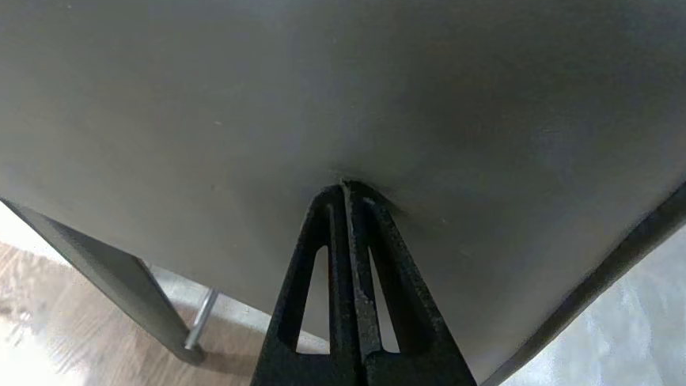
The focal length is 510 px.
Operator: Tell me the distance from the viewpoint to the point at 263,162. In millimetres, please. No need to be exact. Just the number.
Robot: 162
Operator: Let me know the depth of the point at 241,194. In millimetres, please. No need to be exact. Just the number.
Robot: 184
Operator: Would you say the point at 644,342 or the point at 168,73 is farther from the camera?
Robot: point at 644,342
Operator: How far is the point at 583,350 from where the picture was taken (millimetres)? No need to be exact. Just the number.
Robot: 819
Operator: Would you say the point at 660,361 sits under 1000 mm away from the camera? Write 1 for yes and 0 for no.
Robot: 1
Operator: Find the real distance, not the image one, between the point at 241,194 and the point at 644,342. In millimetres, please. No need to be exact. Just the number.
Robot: 845
